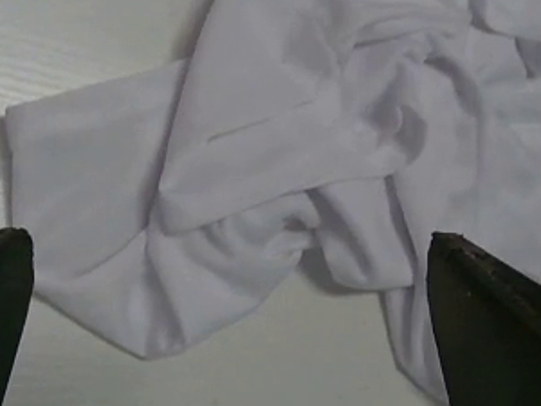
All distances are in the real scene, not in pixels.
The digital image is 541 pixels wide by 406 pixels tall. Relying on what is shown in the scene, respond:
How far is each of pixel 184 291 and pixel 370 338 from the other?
12.1 cm

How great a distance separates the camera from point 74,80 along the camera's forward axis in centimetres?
29.5

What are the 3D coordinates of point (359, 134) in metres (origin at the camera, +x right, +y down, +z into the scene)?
(0.044, -0.034, 0.349)

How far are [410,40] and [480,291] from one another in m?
0.27

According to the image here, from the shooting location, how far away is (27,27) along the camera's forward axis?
284 mm

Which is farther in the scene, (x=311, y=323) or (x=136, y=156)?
(x=311, y=323)

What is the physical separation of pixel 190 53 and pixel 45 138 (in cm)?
8.3

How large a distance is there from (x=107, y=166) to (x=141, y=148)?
0.060 ft

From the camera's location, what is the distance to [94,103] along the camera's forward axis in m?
0.29

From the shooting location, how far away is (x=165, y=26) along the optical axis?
0.32 m

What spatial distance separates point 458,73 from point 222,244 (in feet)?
0.55

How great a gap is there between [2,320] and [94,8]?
20.1 centimetres

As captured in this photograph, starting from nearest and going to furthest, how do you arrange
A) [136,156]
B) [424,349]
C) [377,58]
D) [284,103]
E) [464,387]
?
[464,387] < [136,156] < [284,103] < [377,58] < [424,349]

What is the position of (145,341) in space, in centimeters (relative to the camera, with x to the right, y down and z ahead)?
(-5.4, 6.0, 30.9)

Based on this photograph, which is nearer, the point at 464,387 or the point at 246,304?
the point at 464,387

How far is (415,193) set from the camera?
1.208 feet

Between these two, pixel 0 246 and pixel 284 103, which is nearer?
pixel 0 246

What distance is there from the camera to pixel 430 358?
39.3 cm

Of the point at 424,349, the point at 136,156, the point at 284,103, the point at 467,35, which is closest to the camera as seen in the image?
the point at 136,156

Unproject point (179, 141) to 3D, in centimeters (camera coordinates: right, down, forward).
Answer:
(-3.9, -2.6, 30.1)

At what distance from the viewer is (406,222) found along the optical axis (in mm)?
366

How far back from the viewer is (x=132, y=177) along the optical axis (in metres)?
0.30

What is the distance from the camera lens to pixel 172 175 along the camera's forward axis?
0.30 meters
